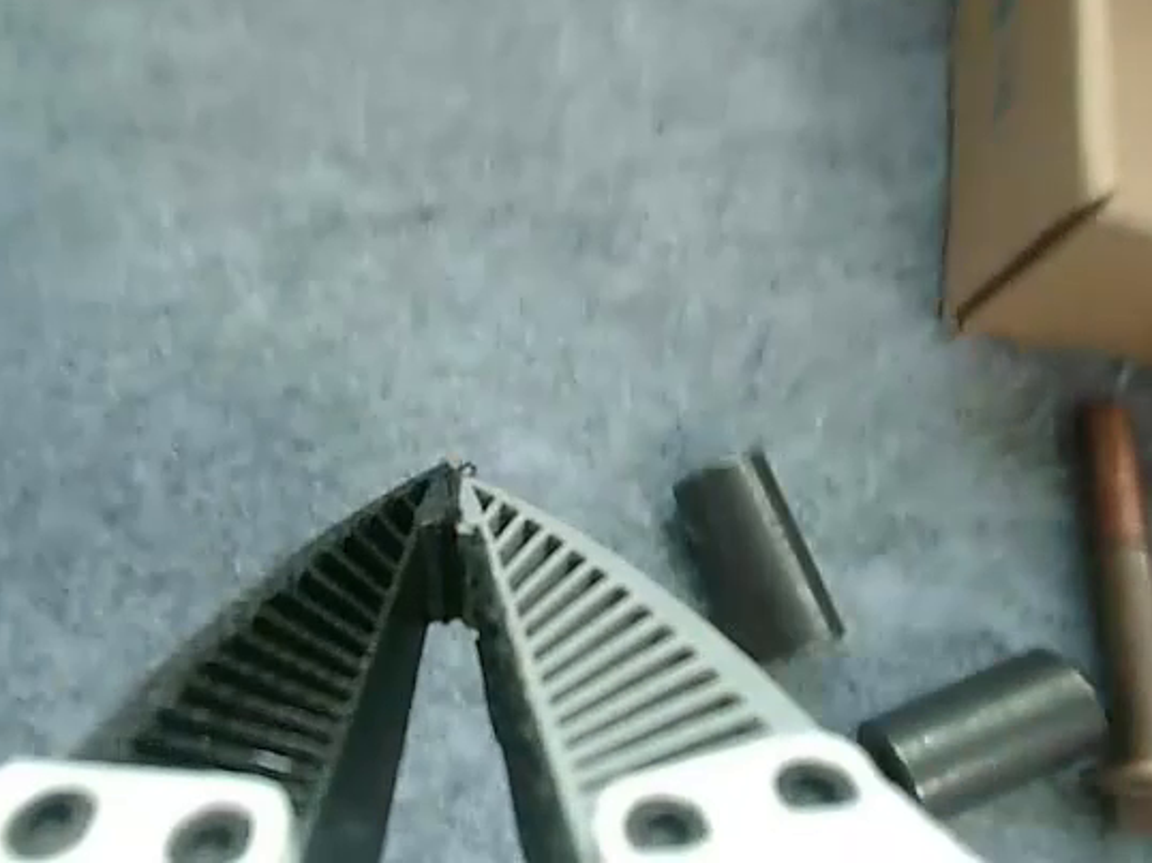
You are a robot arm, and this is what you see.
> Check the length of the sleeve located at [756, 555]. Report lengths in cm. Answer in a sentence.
The overall length of the sleeve located at [756, 555] works out to 3.3 cm.
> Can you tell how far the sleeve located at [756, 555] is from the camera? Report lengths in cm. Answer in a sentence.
The range from the camera to the sleeve located at [756, 555] is 16.0 cm.
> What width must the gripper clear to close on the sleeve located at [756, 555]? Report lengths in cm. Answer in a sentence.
The breadth of the sleeve located at [756, 555] is about 1.8 cm.
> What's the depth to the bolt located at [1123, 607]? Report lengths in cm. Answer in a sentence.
Measured from the camera, the bolt located at [1123, 607] is 16.3 cm away.
